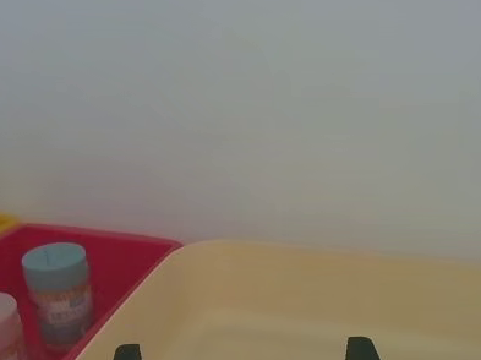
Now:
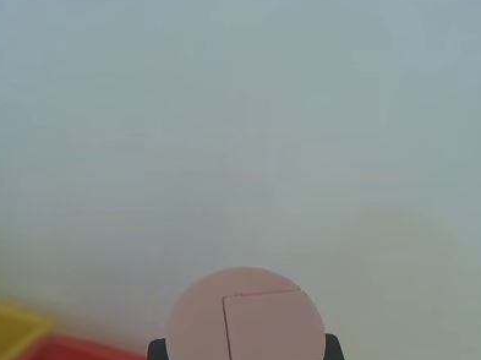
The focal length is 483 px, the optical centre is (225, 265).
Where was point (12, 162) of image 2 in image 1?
out of view
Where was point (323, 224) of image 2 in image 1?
[255, 75]
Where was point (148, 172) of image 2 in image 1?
[103, 54]
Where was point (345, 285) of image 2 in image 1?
[279, 131]
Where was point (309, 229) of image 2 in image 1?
[243, 83]
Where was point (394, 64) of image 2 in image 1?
out of view
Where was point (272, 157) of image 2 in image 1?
[207, 20]
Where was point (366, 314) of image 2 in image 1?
[299, 155]
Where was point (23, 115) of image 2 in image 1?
out of view
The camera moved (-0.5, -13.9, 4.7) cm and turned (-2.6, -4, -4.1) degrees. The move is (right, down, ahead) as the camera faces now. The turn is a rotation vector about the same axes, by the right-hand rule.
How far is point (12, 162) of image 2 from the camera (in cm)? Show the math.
Same point in image 1: out of view, so can't triangulate
Estimated depth ≈ 42.0 cm
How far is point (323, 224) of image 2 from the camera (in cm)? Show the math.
Same point in image 1: (255, 75)
Lens distortion: small
Without the rotation = (255, 75) rotated by (2.6, 4, 4.1) degrees = (305, 52)
Shift in y = 52 - 224 = -172 px
Pixels from centre = 52 - 265 = -213 px
Depth = (focal length × move down - pixels from centre × move ahead) / shift = (483 × (-13.9) - (-213) × 4.7) / (-172) = (-6713.7 - (-1001.1)) / (-172) = -5712.6 / (-172) = 33.2 cm
